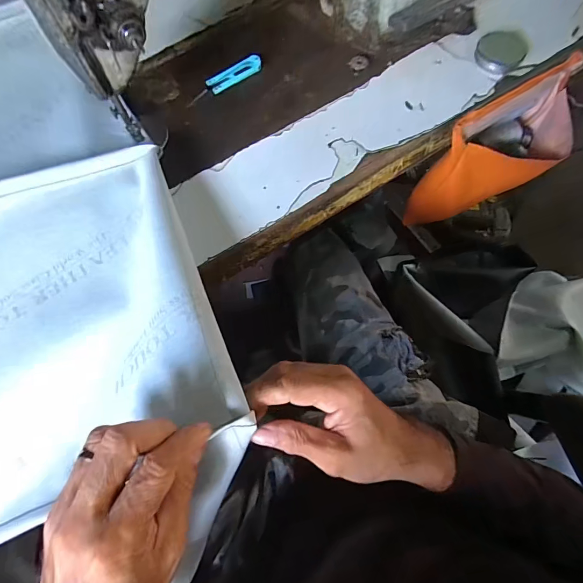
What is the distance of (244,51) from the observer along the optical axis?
0.446 meters

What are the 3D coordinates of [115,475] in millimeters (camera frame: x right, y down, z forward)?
(-98, 102, 201)

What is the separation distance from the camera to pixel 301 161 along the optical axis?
38.9 centimetres

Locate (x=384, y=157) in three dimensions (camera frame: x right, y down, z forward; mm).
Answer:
(101, -145, 390)

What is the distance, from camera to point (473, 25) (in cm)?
43.7

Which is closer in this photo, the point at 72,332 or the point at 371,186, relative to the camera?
the point at 72,332

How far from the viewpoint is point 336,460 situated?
258mm

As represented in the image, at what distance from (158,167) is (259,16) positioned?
0.267m

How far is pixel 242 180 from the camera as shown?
38.4 cm

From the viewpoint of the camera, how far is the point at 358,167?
38.5cm

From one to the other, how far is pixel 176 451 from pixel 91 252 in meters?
0.230

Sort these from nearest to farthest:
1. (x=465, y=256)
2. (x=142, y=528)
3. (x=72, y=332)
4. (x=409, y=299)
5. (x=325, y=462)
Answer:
1. (x=142, y=528)
2. (x=325, y=462)
3. (x=72, y=332)
4. (x=409, y=299)
5. (x=465, y=256)

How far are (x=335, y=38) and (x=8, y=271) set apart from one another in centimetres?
45.0

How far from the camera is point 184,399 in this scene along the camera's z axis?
0.266 m

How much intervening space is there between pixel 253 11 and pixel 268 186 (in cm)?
26.8

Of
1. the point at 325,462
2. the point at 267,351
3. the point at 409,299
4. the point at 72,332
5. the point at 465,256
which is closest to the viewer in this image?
the point at 325,462

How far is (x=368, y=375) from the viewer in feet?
1.596

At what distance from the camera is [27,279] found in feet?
1.127

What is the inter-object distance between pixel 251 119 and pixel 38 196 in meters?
0.237

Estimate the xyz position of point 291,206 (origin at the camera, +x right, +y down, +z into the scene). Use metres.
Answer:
(0.000, -0.087, 0.370)

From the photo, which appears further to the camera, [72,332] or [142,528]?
[72,332]

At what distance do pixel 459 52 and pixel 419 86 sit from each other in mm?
69

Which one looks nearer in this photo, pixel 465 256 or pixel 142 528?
pixel 142 528
